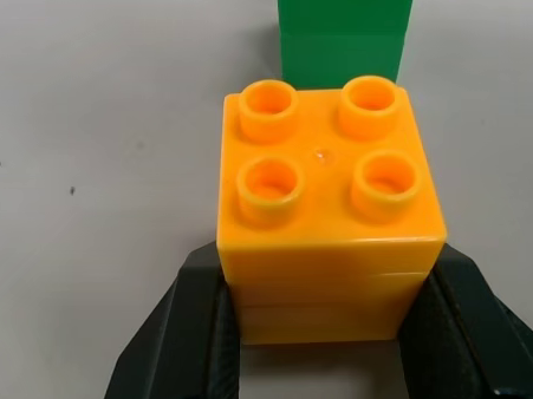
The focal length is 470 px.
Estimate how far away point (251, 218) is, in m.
0.07
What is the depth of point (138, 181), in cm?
11.4
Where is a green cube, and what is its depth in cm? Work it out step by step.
Pixel: (348, 0)
Edges: (279, 14), (409, 14)
Span in the image = 409 - 279 = 130 px
Actual span ≈ 3.0 cm
Depth = focal length × actual span / span in the image = 470 × 3.0 / 130 = 10.8 cm
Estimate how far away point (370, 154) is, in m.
0.07
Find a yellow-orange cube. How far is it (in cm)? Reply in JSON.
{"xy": [329, 218], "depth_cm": 6.9}
